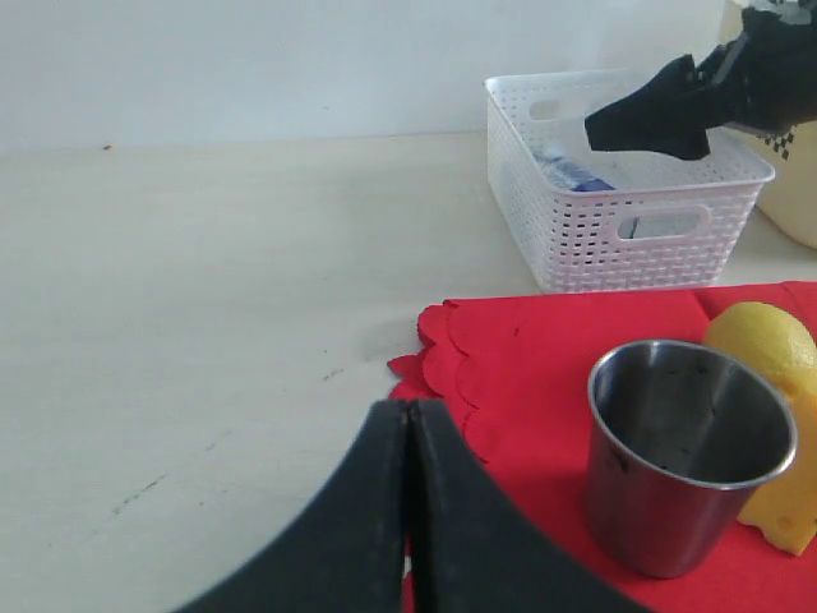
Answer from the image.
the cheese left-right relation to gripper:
Right.
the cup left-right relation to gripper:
Right.
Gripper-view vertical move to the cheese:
Down.
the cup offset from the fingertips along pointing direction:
146 millimeters.
